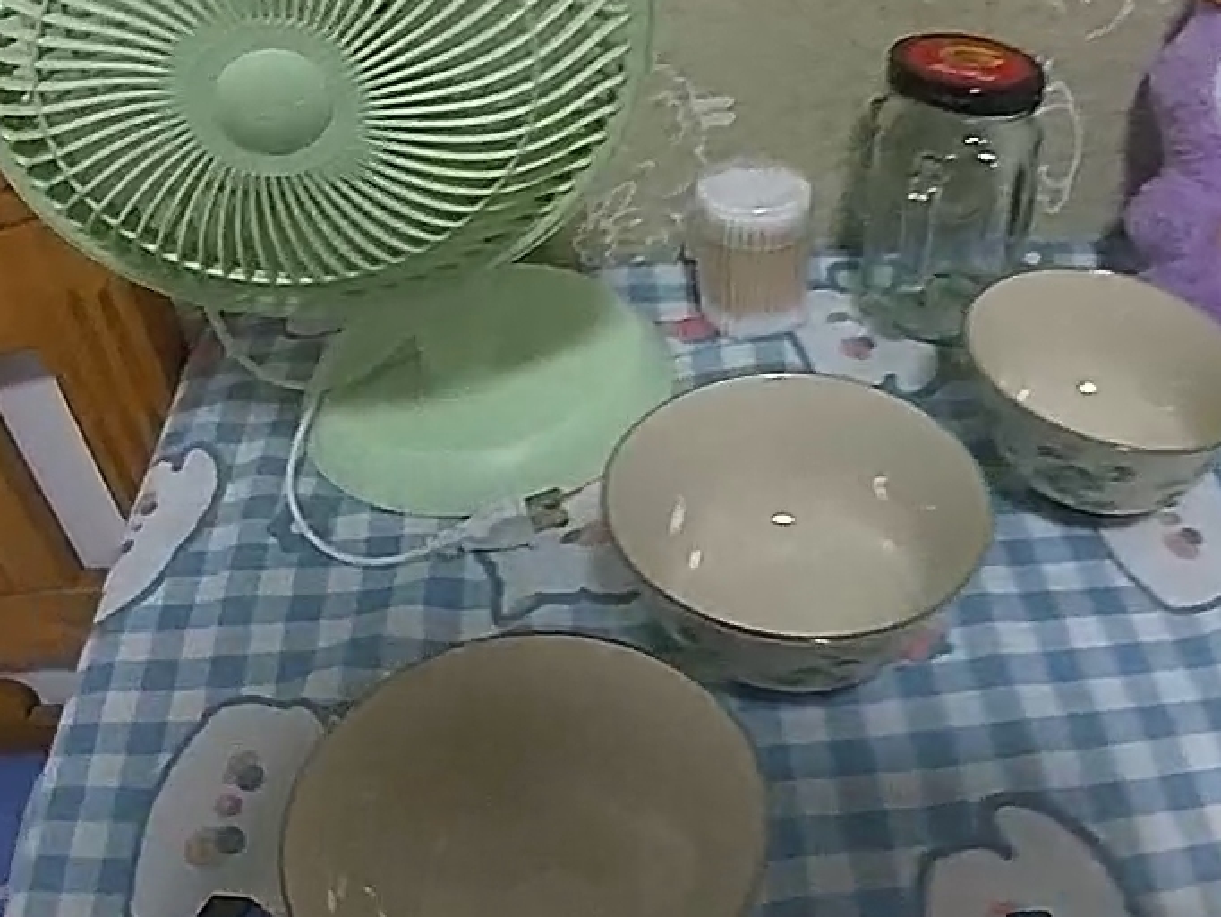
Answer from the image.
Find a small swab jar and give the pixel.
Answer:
(752, 249)
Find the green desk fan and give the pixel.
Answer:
(310, 88)
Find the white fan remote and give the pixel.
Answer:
Not in this picture
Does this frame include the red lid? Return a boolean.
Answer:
True
